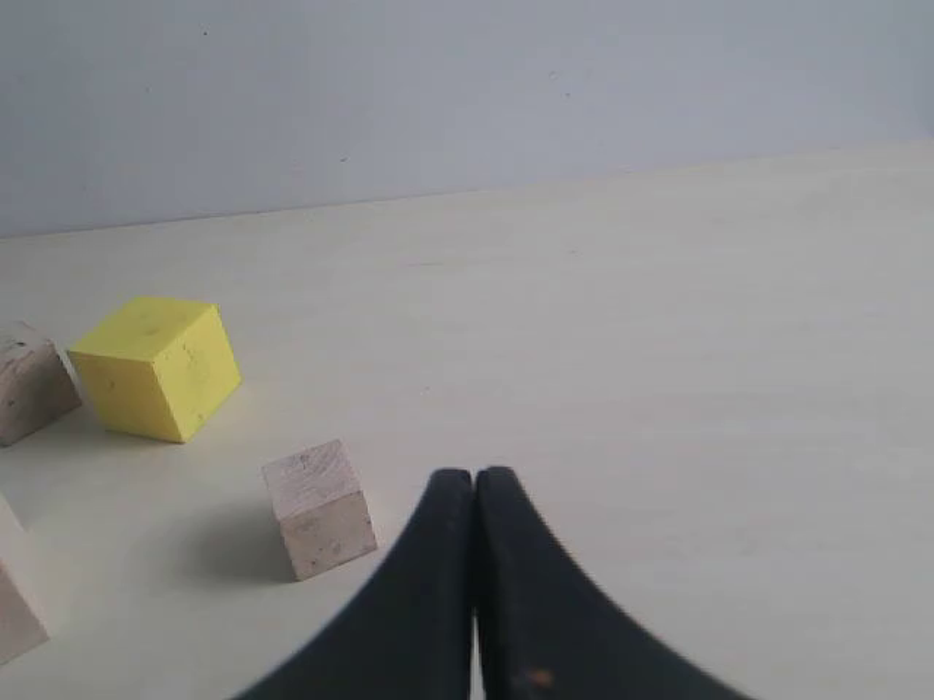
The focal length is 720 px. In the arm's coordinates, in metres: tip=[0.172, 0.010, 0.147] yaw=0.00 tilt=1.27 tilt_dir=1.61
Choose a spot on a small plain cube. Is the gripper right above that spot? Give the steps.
Small plain cube: pixel (318, 511)
Going straight down, the gripper lands: below the image
Gap right in the image ≈ -0.079 m
Gap up in the image ≈ 0.125 m
Image right, in the arm's axes = (cos(yaw), sin(yaw)) = (cos(0.00), sin(0.00)) = (1.000, 0.000)
Image up, in the arm's axes = (-sin(yaw), cos(yaw)) = (0.000, 1.000)
Move = gap right × image right + gap up × image up = -0.079 × (1.000, 0.000) + 0.125 × (0.000, 1.000) = (-0.079, 0.125) m
New position = tip + move = (0.172, 0.010) + (-0.079, 0.125) = (0.093, 0.135) m
Length of the move = √((-0.079)² + 0.125²) = 0.148 m
Lined up (within 0.02 m)? 0.148 ≥ 0.02, so no
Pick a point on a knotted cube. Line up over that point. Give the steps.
Knotted cube: pixel (29, 382)
Going straight down, the gripper lands: below the image
Gap right in the image ≈ -0.279 m
Gap up in the image ≈ 0.250 m
Image right, in the arm's axes = (cos(yaw), sin(yaw)) = (cos(0.00), sin(0.00)) = (1.000, 0.000)
Image up, in the arm's axes = (-sin(yaw), cos(yaw)) = (0.000, 1.000)
Move = gap right × image right + gap up × image up = -0.279 × (1.000, 0.000) + 0.250 × (0.000, 1.000) = (-0.279, 0.250) m
New position = tip + move = (0.172, 0.010) + (-0.279, 0.250) = (-0.107, 0.260) m
Length of the move = √((-0.279)² + 0.250²) = 0.375 m
Lined up to begin with (within 0.02 m)? 0.375 ≥ 0.02, so no
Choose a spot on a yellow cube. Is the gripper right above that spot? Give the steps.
Yellow cube: pixel (155, 366)
Going straight down, the gripper lands: below the image
Gap right in the image ≈ -0.182 m
Gap up in the image ≈ 0.222 m
Image right, in the arm's axes = (cos(yaw), sin(yaw)) = (cos(0.00), sin(0.00)) = (1.000, 0.000)
Image up, in the arm's axes = (-sin(yaw), cos(yaw)) = (0.000, 1.000)
Move = gap right × image right + gap up × image up = -0.182 × (1.000, 0.000) + 0.222 × (0.000, 1.000) = (-0.182, 0.222) m
New position = tip + move = (0.172, 0.010) + (-0.182, 0.222) = (-0.010, 0.232) m
Length of the move = √((-0.182)² + 0.222²) = 0.287 m
Lined up (within 0.02 m)? 0.287 ≥ 0.02, so no
